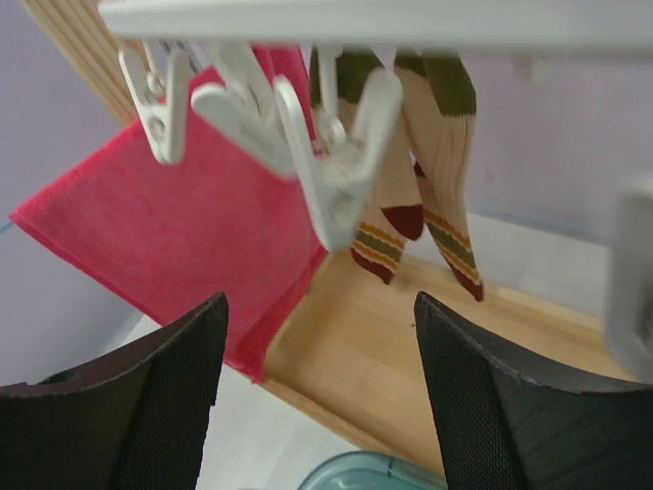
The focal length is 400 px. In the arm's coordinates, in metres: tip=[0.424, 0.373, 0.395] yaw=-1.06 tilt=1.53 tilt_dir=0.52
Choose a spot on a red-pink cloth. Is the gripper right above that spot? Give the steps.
Red-pink cloth: at (168, 237)
Where the gripper would land: (412, 467)
Offset right in the image ≈ -0.161 m
Offset up in the image ≈ 0.142 m
Image right, in the arm's axes = (cos(yaw), sin(yaw)) = (cos(-1.06), sin(-1.06)) = (0.489, -0.872)
Image up, in the arm's axes = (-sin(yaw), cos(yaw)) = (0.872, 0.489)
Move = offset right * image right + offset up * image up = -0.161 * (0.489, -0.872) + 0.142 * (0.872, 0.489) = (0.045, 0.210) m
Goal = tip + move = (0.424, 0.373) + (0.045, 0.210) = (0.469, 0.583) m
Length of the move = sqrt(0.045^2 + 0.210^2) = 0.215 m
Lined up (within 0.02 m)? 0.215 >= 0.02, so no
